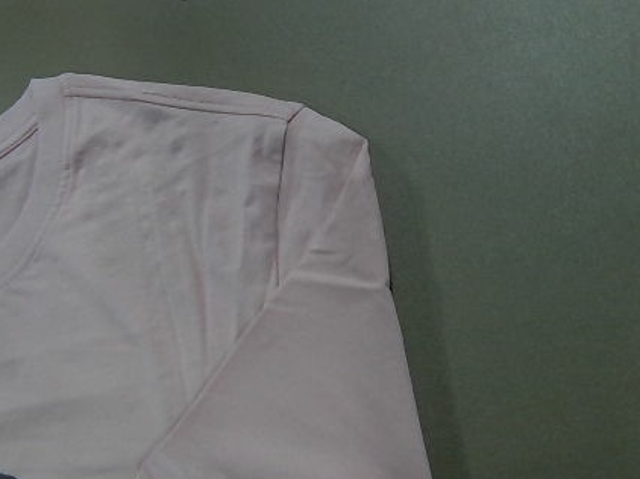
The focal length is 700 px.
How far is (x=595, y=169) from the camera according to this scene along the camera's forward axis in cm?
27.8

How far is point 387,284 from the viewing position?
29.4 centimetres

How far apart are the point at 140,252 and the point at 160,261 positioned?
0.040ft

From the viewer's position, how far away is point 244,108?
1.069ft

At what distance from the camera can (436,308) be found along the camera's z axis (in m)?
0.29

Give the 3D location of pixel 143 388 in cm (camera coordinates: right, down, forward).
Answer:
(-8.1, 6.8, 31.9)

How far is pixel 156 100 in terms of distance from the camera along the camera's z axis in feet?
1.12

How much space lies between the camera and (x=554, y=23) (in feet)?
0.96

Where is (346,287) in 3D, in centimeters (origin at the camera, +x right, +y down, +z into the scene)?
(1.1, 2.0, 29.8)

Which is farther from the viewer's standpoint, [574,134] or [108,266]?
[108,266]

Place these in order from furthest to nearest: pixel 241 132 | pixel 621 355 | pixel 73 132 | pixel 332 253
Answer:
1. pixel 73 132
2. pixel 241 132
3. pixel 332 253
4. pixel 621 355

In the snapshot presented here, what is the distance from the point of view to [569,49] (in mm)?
288

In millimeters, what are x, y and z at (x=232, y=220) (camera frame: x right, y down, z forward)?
(-40, -9, 318)

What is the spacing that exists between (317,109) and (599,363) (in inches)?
6.07

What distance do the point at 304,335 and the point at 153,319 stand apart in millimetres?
73

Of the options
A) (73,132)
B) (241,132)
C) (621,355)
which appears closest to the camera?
(621,355)

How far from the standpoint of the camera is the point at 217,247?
318mm

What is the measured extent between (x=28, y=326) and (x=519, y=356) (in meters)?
0.23

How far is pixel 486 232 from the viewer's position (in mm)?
286

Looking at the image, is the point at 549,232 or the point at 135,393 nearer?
the point at 549,232

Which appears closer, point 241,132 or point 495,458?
point 495,458

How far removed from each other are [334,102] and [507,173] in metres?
0.08

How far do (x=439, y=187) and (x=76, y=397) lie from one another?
19.4 cm
